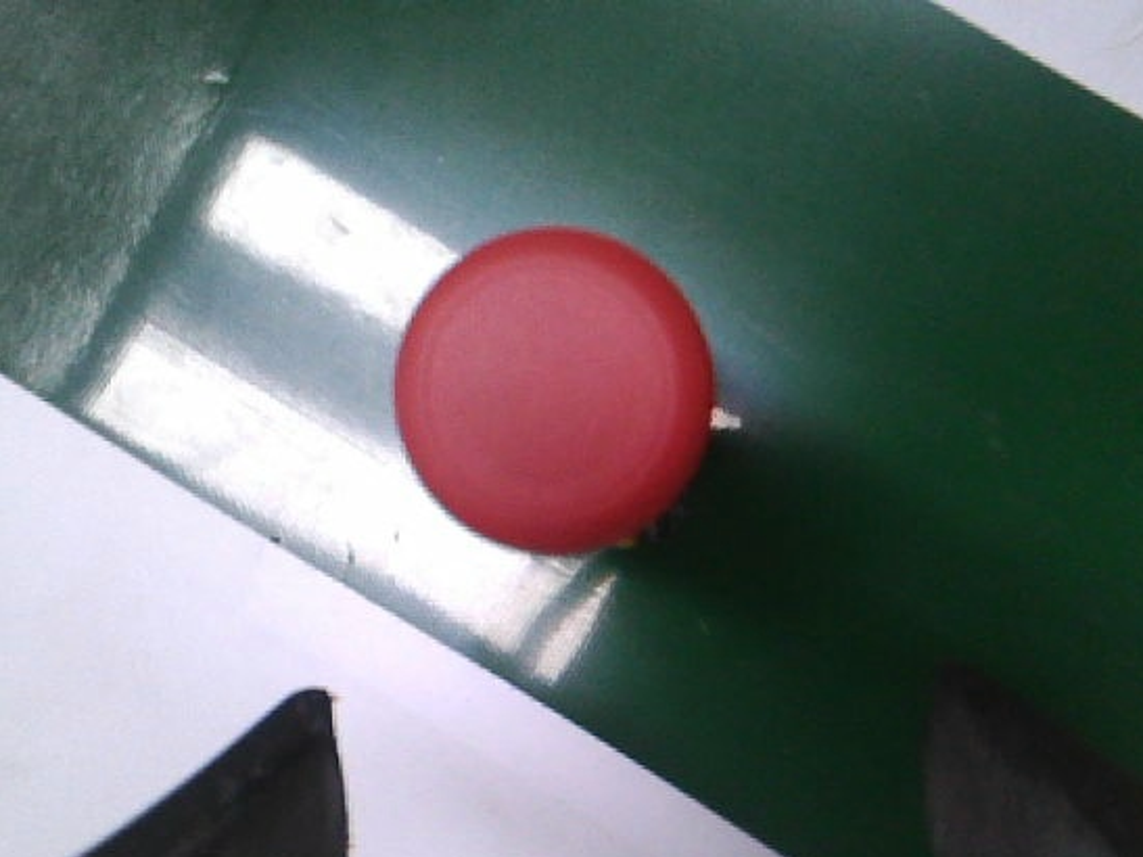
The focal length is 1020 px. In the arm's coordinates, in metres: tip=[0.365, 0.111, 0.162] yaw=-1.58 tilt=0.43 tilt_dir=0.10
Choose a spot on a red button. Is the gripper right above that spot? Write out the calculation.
Red button: pixel (556, 364)
Where the gripper would land: (662, 673)
Gap right in the image ≈ -0.006 m
Gap up in the image ≈ 0.042 m
Image right, in the arm's axes = (cos(yaw), sin(yaw)) = (cos(-1.58), sin(-1.58)) = (-0.009, -1.000)
Image up, in the arm's axes = (-sin(yaw), cos(yaw)) = (1.000, -0.009)
Move = gap right · image right + gap up · image up = -0.006 · (-0.009, -1.000) + 0.042 · (1.000, -0.009) = (0.042, 0.006) m
Goal = tip + move = (0.365, 0.111) + (0.042, 0.006) = (0.407, 0.117) m
Length of the move = √(0.042² + 0.006²) = 0.042 m
Lined up (within 0.02 m)? 0.042 ≥ 0.02, so no
